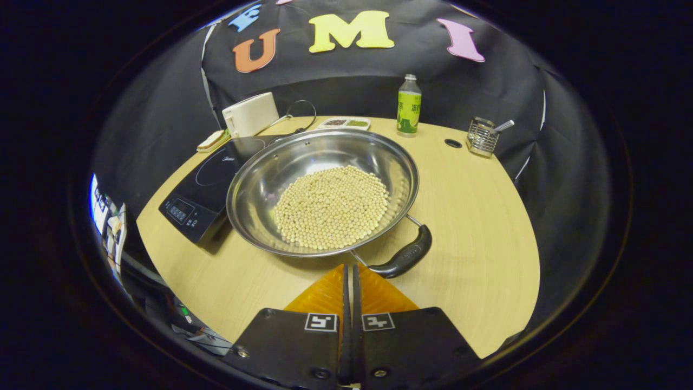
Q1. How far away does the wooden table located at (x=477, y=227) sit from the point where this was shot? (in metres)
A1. 0.226 m.

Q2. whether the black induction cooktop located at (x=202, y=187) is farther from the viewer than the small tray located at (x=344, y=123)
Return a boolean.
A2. False

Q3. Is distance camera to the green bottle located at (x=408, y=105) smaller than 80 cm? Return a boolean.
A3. True

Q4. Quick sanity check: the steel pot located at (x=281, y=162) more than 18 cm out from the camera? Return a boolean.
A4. True

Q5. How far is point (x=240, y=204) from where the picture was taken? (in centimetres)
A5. 21.3 cm.

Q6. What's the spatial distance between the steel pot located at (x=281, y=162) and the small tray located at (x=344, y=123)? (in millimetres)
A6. 316 mm.

